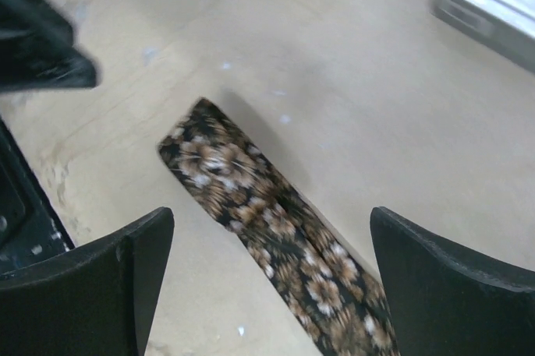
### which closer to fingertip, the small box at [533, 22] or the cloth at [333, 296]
I'd say the cloth.

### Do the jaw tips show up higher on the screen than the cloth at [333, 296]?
Yes.

